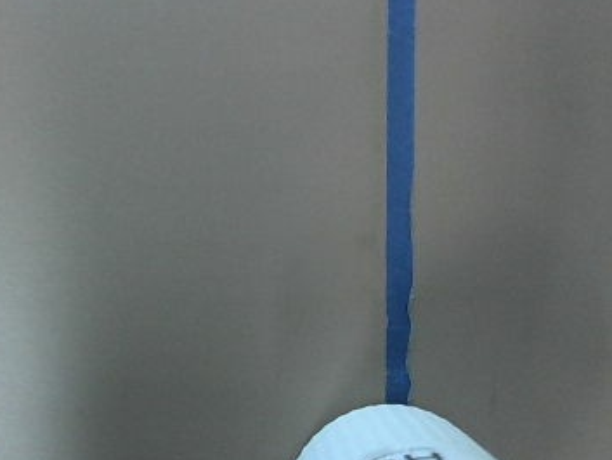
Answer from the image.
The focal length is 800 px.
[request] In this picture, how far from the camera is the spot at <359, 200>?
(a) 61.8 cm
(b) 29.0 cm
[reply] (b) 29.0 cm
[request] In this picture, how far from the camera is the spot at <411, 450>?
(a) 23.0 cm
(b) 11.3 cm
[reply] (a) 23.0 cm
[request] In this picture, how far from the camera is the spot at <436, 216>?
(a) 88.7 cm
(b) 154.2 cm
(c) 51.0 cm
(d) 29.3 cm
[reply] (d) 29.3 cm
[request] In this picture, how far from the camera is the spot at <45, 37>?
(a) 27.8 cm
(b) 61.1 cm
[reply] (a) 27.8 cm
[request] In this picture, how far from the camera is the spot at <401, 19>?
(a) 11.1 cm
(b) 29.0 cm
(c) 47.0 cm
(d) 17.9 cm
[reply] (b) 29.0 cm
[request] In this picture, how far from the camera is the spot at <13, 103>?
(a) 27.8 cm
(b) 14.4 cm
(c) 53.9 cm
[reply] (a) 27.8 cm
